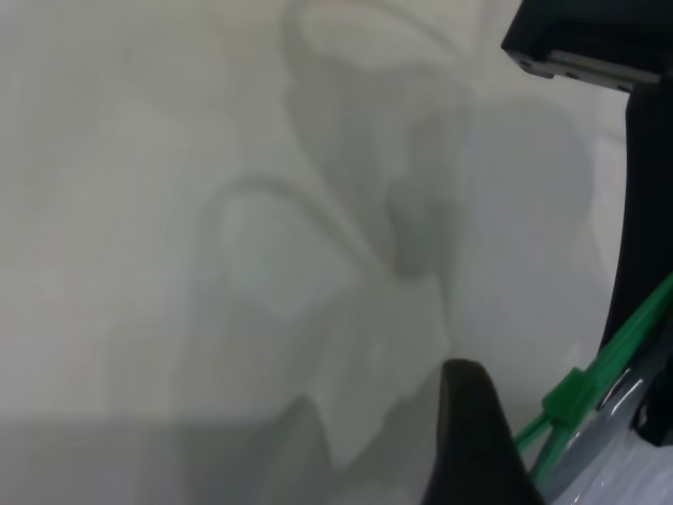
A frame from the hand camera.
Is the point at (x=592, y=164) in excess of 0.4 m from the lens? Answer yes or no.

no

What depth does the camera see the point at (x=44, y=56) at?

0.216 m.

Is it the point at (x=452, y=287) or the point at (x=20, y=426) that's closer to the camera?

Looks like the point at (x=20, y=426).

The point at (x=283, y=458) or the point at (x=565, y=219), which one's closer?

I'd say the point at (x=283, y=458).

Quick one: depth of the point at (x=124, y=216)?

0.208 m.

